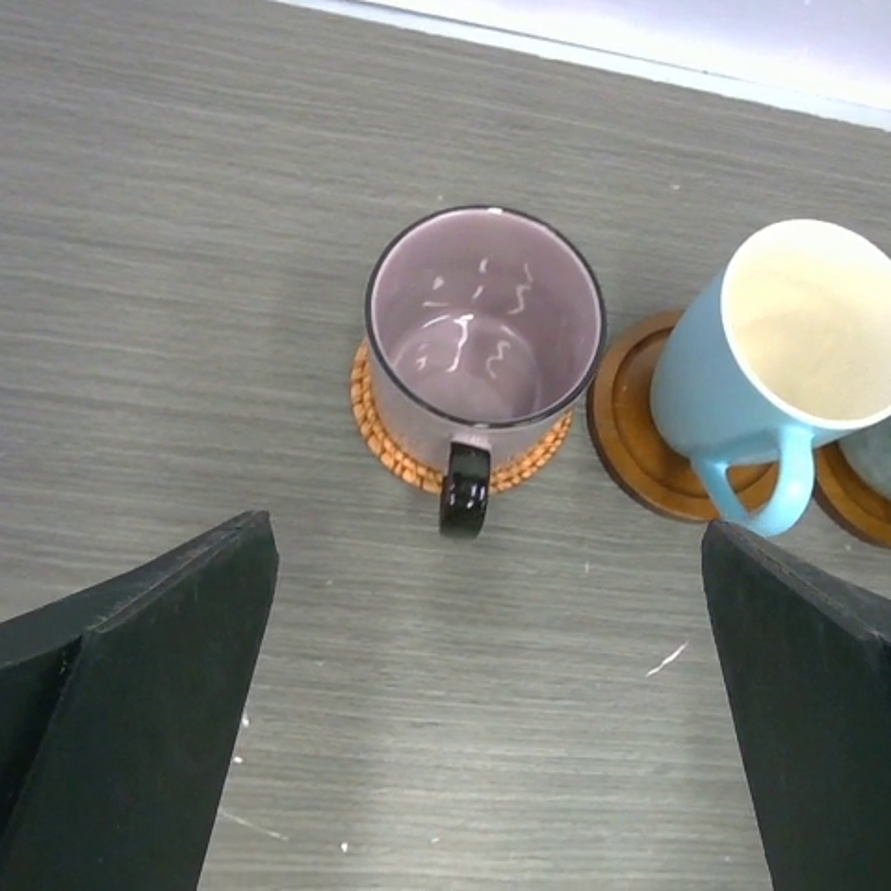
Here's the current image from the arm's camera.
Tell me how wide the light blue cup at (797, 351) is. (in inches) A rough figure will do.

roughly 3 inches

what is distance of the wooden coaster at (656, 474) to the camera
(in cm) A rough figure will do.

Somewhere near 35 centimetres.

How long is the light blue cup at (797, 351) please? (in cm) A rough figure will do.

My estimate is 11 centimetres.

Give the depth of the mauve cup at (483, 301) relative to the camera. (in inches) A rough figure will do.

I'd say 13 inches.

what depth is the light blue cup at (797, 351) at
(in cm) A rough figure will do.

31 centimetres, roughly.

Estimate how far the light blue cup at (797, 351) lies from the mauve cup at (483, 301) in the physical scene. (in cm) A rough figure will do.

~14 centimetres

